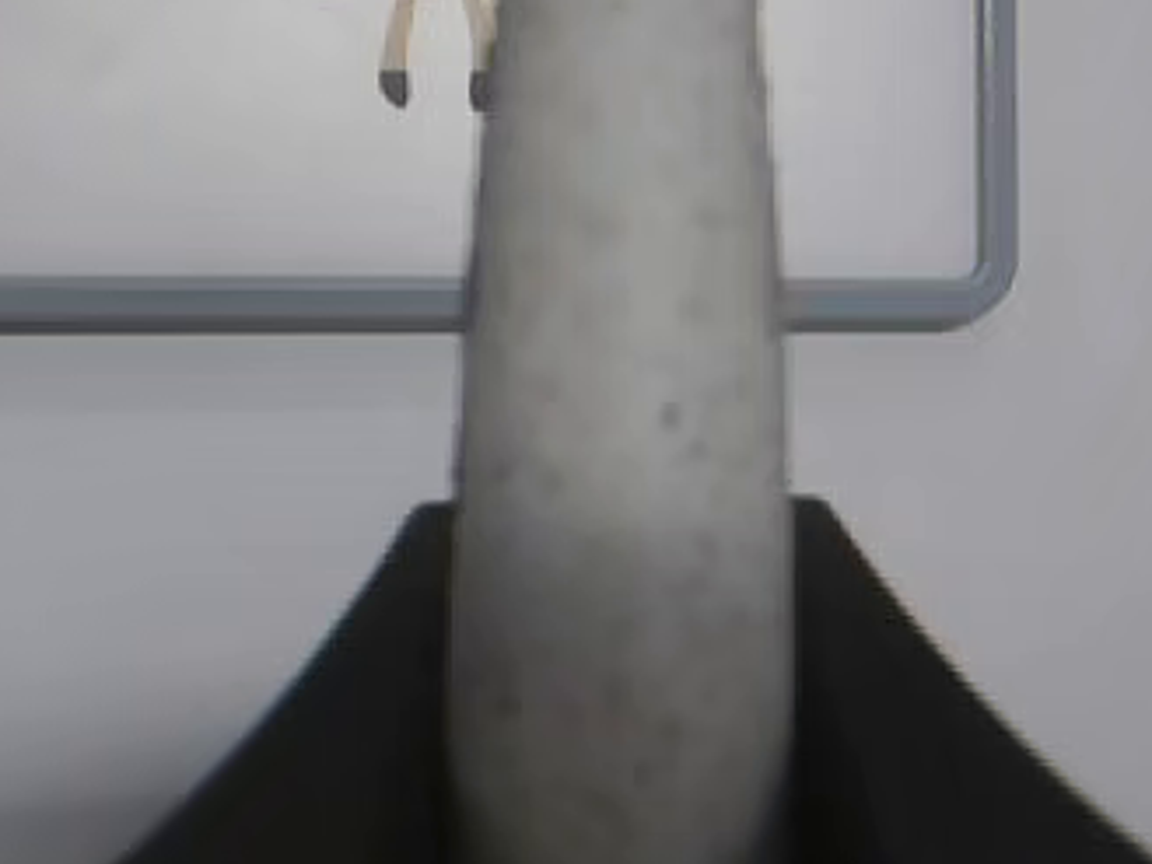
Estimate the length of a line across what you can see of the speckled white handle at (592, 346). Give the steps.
Physical span ≈ 1.7 cm
Edges: (467, 346), (779, 346)
Span in the image = 779 - 467 = 312 px
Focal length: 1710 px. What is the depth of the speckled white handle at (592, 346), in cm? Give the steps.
Distance = focal length · physical span / span in the image = 1710 · 1.7 / 312 = 9.3 cm
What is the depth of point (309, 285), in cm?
30.7
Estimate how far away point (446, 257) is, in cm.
31.1
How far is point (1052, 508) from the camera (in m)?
0.334
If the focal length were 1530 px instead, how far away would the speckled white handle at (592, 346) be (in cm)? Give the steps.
Distance = focal length · physical span / span in the image = 1530 · 1.7 / 312 = 8.3 cm
